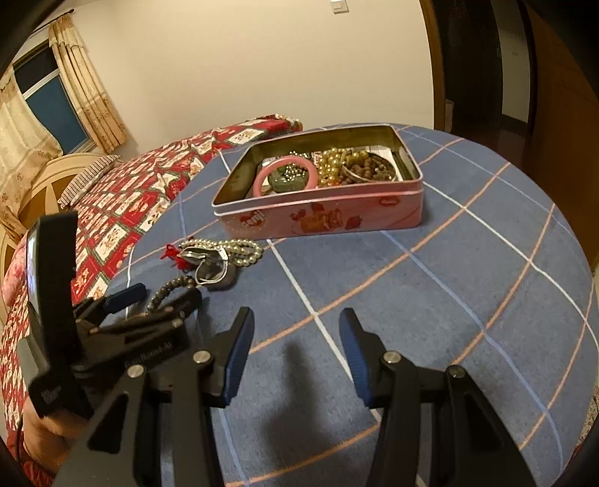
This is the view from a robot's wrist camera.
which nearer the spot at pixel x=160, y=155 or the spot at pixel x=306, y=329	spot at pixel x=306, y=329
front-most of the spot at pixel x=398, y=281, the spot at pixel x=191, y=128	spot at pixel x=398, y=281
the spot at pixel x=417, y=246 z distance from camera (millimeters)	172
